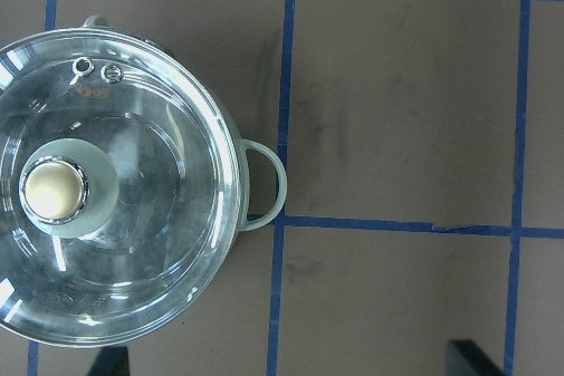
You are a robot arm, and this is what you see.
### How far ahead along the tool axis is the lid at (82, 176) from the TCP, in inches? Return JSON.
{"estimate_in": 7.0}

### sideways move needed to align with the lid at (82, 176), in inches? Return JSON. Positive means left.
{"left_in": 4.6}

